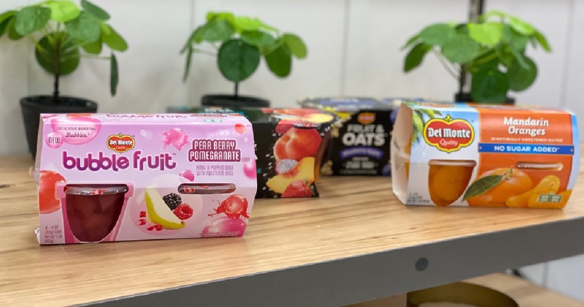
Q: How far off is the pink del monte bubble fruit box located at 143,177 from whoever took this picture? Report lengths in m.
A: 0.739 meters
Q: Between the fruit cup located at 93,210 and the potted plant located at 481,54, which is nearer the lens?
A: the fruit cup
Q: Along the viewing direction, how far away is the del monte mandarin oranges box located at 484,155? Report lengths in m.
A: 0.873 meters
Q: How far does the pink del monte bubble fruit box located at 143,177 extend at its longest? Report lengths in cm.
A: 16.2 centimeters
